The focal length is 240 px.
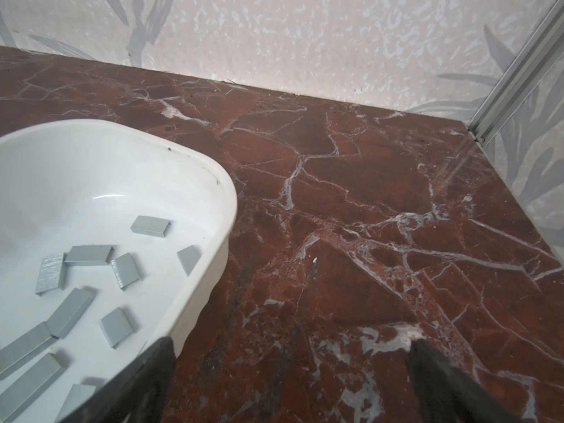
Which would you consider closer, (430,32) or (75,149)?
(75,149)

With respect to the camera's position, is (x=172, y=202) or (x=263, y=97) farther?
(x=263, y=97)

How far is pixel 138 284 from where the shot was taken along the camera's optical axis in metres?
0.17

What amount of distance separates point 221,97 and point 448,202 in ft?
1.06

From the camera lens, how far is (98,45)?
398 mm

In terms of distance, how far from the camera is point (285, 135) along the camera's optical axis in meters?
0.31

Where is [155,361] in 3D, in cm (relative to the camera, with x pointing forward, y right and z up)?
(8.2, -4.3, -4.8)

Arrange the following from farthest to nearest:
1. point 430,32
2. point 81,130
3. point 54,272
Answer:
1. point 430,32
2. point 81,130
3. point 54,272

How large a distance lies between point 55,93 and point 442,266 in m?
0.48

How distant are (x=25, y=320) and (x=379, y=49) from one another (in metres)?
0.48

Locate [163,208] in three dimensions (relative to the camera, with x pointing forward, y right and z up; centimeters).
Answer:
(21.2, -10.4, 0.3)

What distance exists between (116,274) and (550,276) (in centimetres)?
37.2

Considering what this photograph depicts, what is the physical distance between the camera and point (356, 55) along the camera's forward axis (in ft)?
1.23

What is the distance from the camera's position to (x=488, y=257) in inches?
8.77

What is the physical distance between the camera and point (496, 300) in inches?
7.68

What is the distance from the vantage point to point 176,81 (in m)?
0.36

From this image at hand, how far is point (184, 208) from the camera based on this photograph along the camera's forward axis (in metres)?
0.21

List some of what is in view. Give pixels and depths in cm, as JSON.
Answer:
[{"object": "dish", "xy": [228, 216], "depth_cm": 13.6}]
